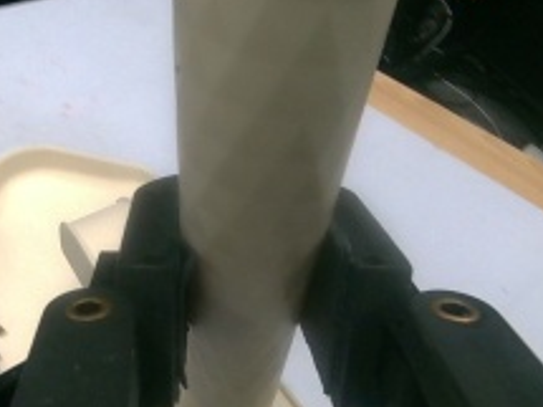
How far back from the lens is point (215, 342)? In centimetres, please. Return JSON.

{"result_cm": 9.7}

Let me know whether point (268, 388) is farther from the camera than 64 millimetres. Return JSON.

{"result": true}

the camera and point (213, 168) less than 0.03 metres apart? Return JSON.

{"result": false}

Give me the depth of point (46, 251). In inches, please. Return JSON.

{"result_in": 12.2}

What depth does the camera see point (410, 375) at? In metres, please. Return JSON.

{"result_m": 0.075}

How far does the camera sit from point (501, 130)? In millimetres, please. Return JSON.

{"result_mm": 1791}

